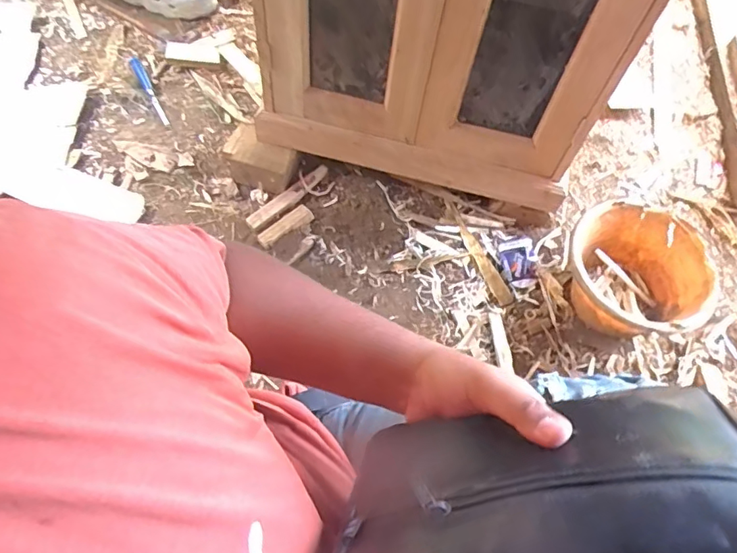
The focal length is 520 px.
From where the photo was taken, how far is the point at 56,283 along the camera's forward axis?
0.22 meters

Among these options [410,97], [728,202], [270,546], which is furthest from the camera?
[728,202]

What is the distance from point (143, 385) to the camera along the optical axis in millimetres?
241

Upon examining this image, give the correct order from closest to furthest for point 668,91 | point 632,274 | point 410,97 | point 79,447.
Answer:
1. point 79,447
2. point 410,97
3. point 632,274
4. point 668,91

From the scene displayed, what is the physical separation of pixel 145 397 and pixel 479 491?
0.591 feet

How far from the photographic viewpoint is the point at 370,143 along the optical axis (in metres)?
1.01

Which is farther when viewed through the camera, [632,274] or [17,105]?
[17,105]

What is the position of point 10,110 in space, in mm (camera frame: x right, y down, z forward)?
(-812, -375, 1178)

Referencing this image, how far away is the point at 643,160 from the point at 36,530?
1.31m

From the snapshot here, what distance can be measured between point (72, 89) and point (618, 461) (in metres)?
1.34

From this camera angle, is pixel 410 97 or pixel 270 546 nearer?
pixel 270 546

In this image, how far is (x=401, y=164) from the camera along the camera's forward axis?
3.369ft

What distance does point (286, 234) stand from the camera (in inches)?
41.03

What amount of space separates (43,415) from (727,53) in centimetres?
166.5

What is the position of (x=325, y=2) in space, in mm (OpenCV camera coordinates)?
(-70, -444, 841)

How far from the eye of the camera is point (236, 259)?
445 mm

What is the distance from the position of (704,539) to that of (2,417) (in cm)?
29.1

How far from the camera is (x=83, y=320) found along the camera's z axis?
224 mm

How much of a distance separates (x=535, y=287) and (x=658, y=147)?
0.54 m

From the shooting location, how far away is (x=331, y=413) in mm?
573

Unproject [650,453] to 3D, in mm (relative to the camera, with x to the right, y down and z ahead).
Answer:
(147, 92, 270)

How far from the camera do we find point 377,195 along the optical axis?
109.8 cm

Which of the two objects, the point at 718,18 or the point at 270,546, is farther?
the point at 718,18
